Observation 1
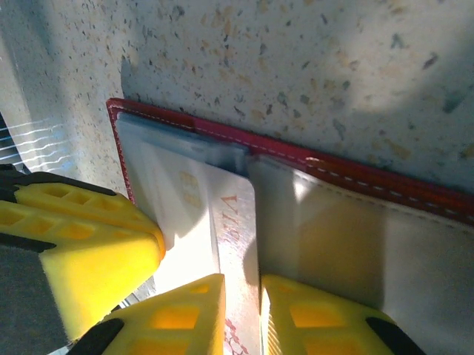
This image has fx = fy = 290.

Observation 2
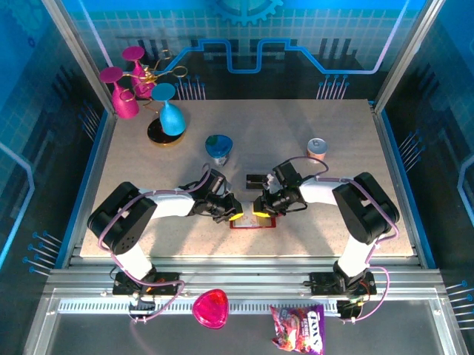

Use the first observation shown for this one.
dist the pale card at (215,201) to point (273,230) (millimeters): 19
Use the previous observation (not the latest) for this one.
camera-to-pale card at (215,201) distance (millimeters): 88
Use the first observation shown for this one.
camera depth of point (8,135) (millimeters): 533
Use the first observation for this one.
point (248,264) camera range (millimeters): 88
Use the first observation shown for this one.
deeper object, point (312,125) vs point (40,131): point (40,131)
